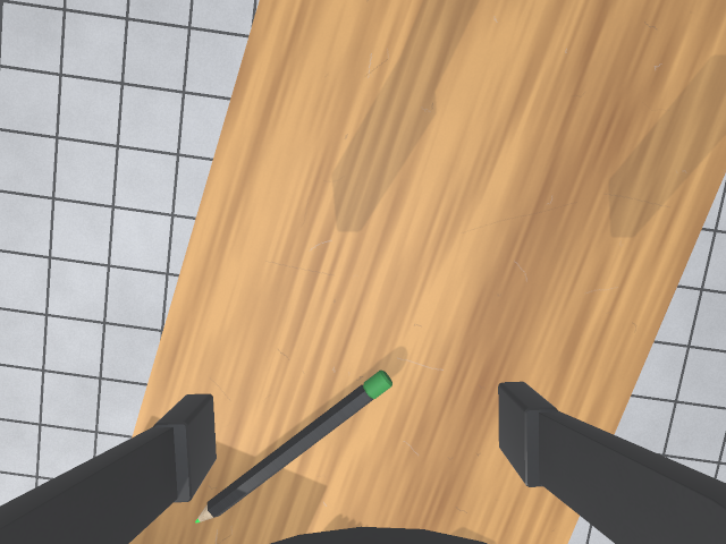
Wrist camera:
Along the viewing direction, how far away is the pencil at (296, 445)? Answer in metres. approx. 0.205 metres
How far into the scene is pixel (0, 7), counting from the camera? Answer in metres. approx. 0.191 metres
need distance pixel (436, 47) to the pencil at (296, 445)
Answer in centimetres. approx. 17.6 centimetres
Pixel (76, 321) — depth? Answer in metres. approx. 0.207 metres
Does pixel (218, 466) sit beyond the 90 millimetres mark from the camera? yep
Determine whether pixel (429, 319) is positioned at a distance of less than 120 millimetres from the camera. nope
